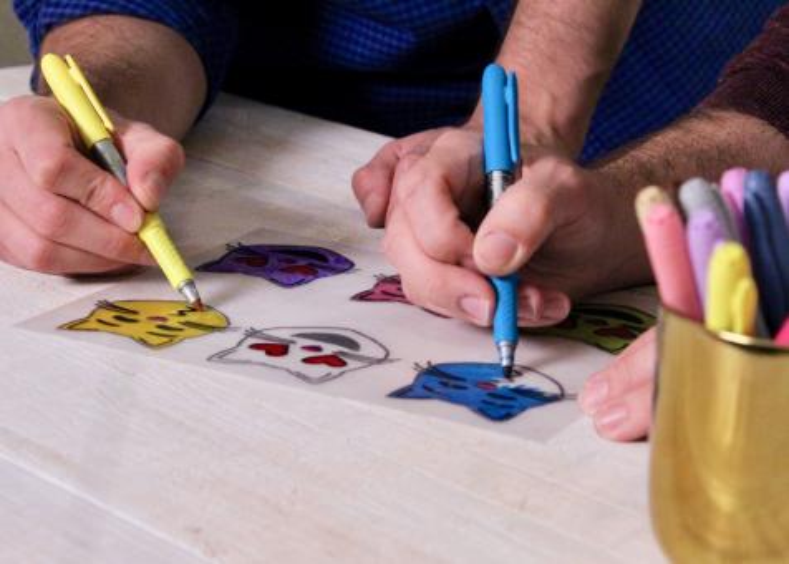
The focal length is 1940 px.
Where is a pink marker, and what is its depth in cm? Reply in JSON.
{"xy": [670, 259], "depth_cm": 63.4}
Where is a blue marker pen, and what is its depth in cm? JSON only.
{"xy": [496, 184], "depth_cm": 86.1}
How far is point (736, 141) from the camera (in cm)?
98.5
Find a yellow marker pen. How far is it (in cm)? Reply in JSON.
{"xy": [115, 163], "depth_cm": 91.3}
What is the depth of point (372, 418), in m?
0.768
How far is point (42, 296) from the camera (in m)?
0.893
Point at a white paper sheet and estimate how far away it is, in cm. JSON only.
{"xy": [353, 316], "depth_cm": 86.4}
